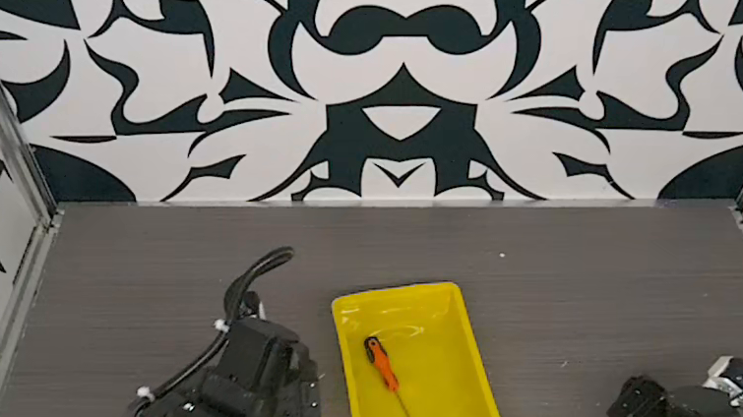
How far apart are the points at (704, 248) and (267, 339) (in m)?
0.857
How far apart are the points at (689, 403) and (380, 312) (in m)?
0.482
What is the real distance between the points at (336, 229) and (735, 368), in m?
0.650
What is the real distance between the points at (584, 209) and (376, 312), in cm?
41.5
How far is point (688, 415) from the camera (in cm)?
69.8
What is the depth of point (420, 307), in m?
1.091
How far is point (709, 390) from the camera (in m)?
0.716
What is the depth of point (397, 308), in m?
1.084
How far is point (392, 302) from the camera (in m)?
1.057
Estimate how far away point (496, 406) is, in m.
0.917
